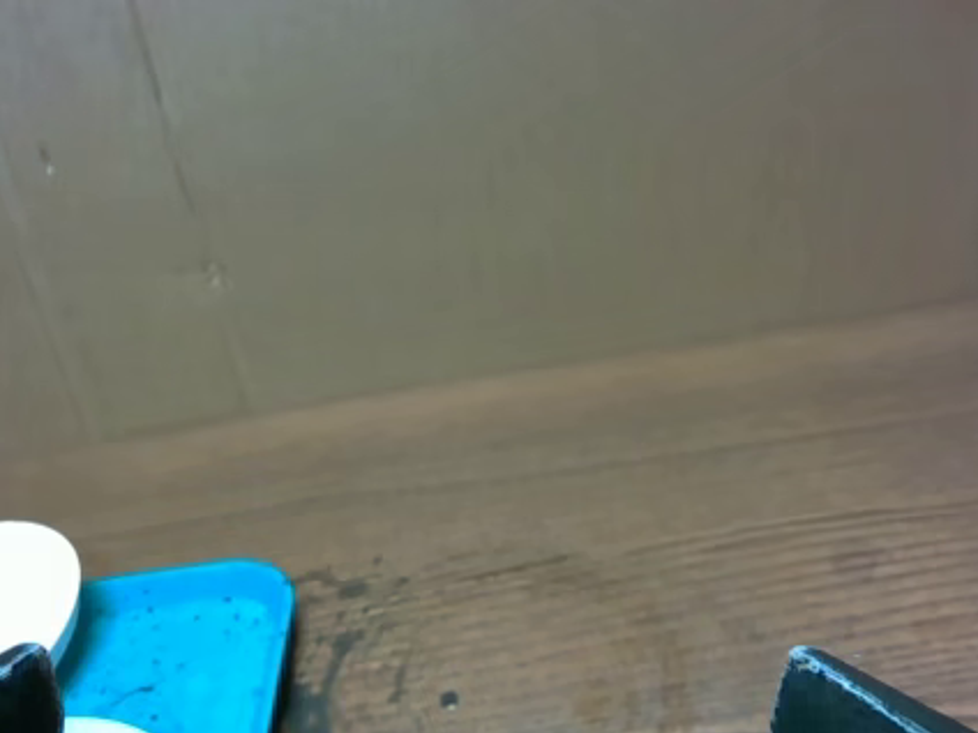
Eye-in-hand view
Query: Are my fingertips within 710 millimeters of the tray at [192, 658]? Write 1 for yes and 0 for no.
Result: 1
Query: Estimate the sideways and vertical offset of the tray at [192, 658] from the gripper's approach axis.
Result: left by 112 millimeters; down by 197 millimeters
